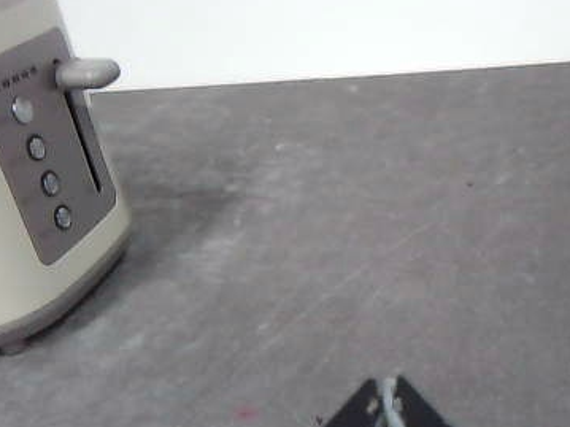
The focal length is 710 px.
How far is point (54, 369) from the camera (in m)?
0.380
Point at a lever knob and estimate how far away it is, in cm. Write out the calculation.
Location: (88, 73)
Edge pixels: (56, 73), (119, 73)
Size in the image = 119 - 56 = 63 px
True size ~ 3.2 cm
Depth = focal length * true size / size in the image = 710 * 3.2 / 63 = 36.1 cm
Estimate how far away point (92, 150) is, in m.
0.423
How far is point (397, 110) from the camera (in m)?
0.671
